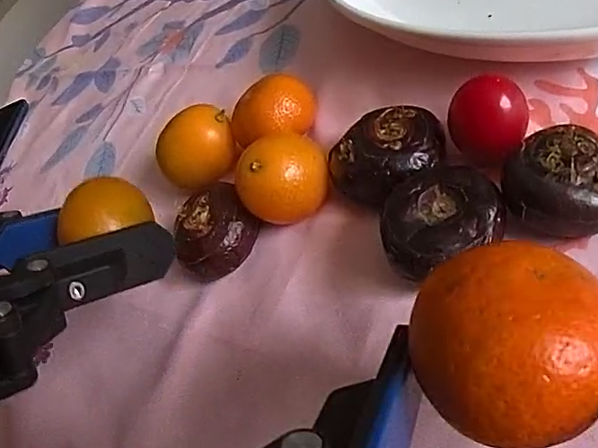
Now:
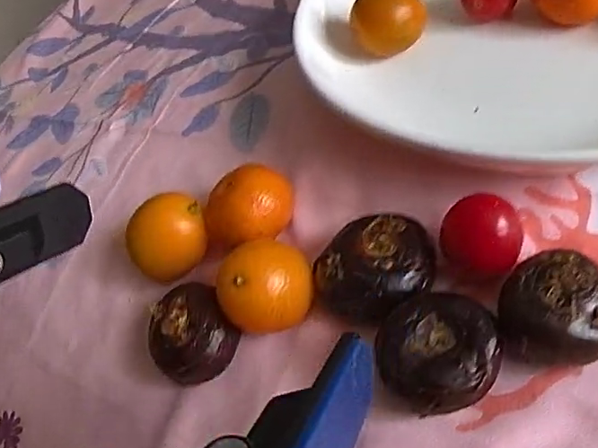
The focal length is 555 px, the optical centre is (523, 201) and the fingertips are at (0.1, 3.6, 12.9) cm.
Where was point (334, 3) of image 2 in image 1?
out of view
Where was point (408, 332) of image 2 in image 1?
[411, 202]
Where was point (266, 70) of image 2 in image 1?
[296, 4]
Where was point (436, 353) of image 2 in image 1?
[437, 220]
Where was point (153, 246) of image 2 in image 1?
[181, 154]
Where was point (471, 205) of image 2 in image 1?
[476, 85]
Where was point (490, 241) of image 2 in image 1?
[494, 116]
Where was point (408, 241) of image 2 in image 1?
[418, 126]
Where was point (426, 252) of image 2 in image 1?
[435, 136]
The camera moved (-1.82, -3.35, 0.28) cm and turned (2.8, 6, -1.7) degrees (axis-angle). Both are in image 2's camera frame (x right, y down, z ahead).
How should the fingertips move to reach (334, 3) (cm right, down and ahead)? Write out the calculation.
Same point in image 1: out of view, so can't triangulate
Depth by eye ≈ 27.6 cm
Right of the camera ≈ -10.3 cm
Down from the camera ≈ -10.8 cm
Offset = (right, down, depth) - fingertips = (-10.3, -10.8, 27.6) - (0.1, 3.6, 12.9) = (-10.4, -14.4, 14.7) cm
Would the fingertips close on that exact spot? no
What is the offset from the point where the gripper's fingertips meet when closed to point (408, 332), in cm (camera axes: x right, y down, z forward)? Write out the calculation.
Same point in image 1: (411, 202)
Lens distortion: small
Without the rotation = (411, 202) rotated by (-2.8, -6, 1.7) degrees = (348, 225)
Shift in y = 225 - 332 = -107 px
Pixels from centre = 225 - 201 = 24 px
Depth = (focal length * move down - pixels from centre * move ahead) / shift = (555 * (-3.35) - 24 * 0.28) / (-107) = (-1859.25 - 6.72) / (-107) = -1865.97 / (-107) = 17.4 cm
Right of the camera ≈ -3.7 cm
Down from the camera ≈ 4.3 cm
Offset = (right, down, depth) - fingertips = (-3.7, 4.3, 17.4) - (0.1, 3.6, 12.9) = (-3.8, 0.7, 4.5) cm
Would the fingertips close on that exact spot? no
